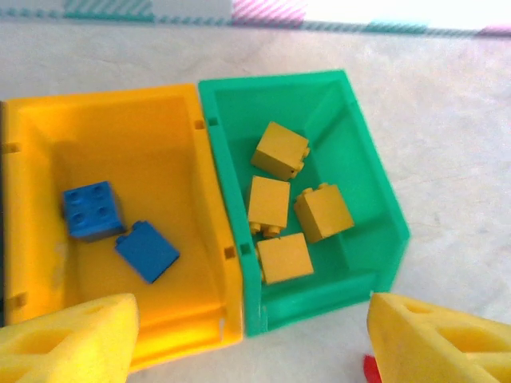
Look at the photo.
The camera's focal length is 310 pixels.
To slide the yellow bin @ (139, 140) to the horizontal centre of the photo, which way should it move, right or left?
Right.
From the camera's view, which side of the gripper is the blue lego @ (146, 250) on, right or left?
Left.
